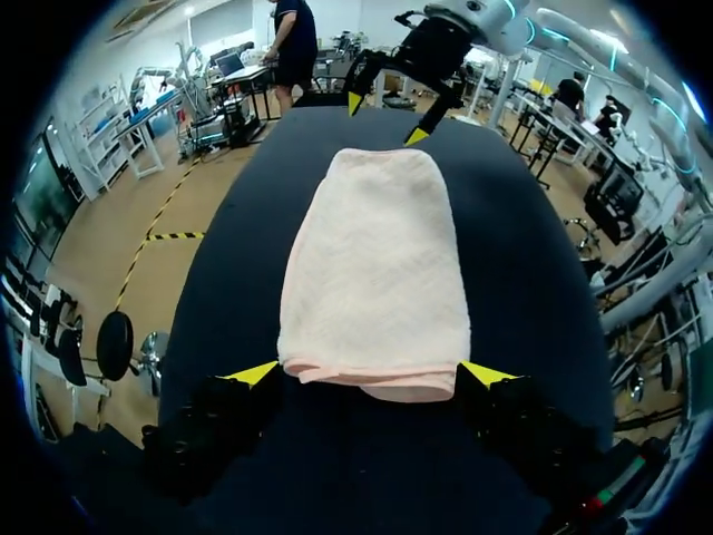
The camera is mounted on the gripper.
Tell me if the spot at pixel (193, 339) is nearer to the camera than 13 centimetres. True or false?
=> False.
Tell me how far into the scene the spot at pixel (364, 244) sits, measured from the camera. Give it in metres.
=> 0.270 metres.
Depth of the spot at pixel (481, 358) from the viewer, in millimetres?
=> 235 millimetres.
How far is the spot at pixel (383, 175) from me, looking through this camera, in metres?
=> 0.329 metres.
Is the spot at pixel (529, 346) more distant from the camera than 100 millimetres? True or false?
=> True.
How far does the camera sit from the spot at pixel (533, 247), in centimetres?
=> 32.8 centimetres.
